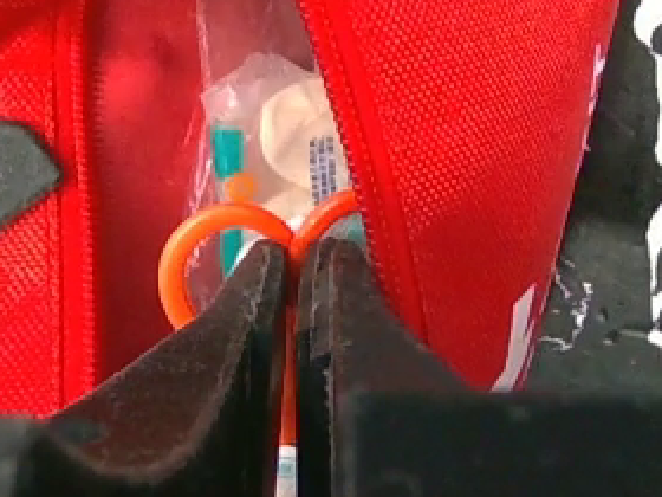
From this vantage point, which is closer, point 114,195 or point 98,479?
point 98,479

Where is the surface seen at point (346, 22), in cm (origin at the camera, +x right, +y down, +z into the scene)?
(0.2, -3.2, 13.1)

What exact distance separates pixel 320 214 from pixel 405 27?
0.111 ft

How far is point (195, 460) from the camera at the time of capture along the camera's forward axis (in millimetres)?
62

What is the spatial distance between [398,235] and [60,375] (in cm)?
6.5

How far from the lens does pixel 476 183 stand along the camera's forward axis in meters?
0.148

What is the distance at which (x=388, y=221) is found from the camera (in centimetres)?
14.0

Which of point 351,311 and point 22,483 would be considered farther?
point 351,311

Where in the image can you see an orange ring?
(211, 252)

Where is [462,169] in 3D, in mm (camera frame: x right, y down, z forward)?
(21, -13, 146)

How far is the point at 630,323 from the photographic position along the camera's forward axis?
0.224 metres

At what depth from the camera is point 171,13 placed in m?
0.164

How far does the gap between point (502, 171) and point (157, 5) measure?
0.220 ft

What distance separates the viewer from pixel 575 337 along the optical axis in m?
0.231

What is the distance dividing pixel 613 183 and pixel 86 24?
124mm

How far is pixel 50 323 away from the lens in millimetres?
161

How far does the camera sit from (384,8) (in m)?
0.134

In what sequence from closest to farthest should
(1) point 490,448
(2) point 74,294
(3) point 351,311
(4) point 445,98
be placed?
(1) point 490,448 → (3) point 351,311 → (4) point 445,98 → (2) point 74,294
